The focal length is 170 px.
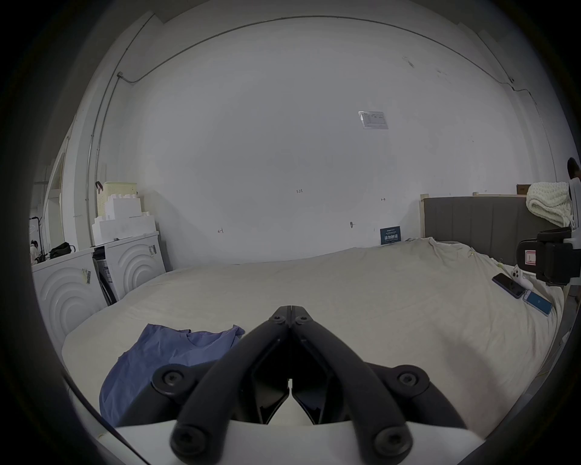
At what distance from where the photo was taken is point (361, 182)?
1.133 m

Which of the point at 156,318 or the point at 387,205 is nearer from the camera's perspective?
the point at 156,318

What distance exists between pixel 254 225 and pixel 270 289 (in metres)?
0.623

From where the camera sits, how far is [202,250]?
51.06 inches

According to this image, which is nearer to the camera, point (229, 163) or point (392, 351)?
point (392, 351)

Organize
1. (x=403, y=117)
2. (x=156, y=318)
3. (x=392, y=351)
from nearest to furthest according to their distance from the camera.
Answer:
(x=392, y=351)
(x=156, y=318)
(x=403, y=117)

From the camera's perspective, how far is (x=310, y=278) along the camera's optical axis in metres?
0.784

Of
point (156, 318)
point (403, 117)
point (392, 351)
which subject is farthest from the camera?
point (403, 117)

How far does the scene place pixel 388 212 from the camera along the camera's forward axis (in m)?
1.143

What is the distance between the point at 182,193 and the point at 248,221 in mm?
666

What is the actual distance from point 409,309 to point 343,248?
2.650 feet

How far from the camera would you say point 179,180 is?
1.231 metres

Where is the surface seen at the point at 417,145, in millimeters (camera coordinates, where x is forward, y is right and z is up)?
(1035, 1036, 721)

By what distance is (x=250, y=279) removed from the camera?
861mm

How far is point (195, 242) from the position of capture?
4.249 ft

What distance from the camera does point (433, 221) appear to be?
91.5 cm

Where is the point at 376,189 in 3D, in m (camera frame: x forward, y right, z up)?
(1.129, 0.626, 0.319)

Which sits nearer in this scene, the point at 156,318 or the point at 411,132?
the point at 156,318

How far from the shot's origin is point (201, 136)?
1163mm

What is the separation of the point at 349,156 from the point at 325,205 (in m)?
0.404

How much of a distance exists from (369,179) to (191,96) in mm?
1783

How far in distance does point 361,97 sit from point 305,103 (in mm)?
462

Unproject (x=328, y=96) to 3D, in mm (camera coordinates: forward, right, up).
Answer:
(1044, 288, 1064)
